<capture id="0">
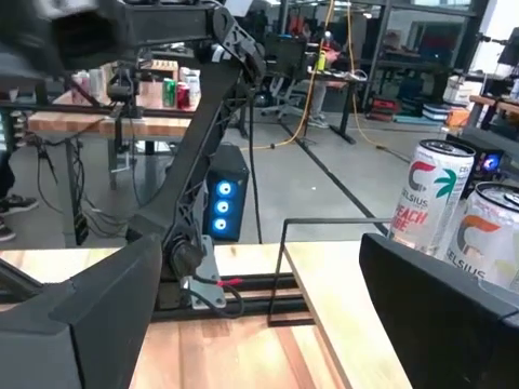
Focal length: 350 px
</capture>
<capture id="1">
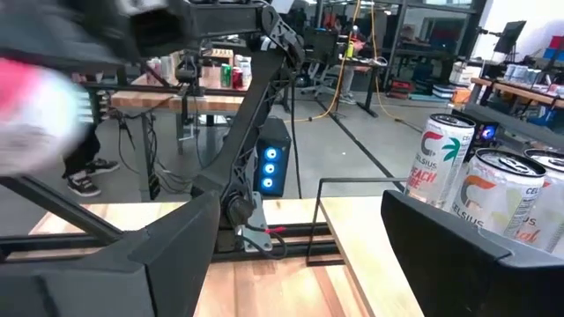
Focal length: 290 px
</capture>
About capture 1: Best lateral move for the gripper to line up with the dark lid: right.
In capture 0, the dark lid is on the right.
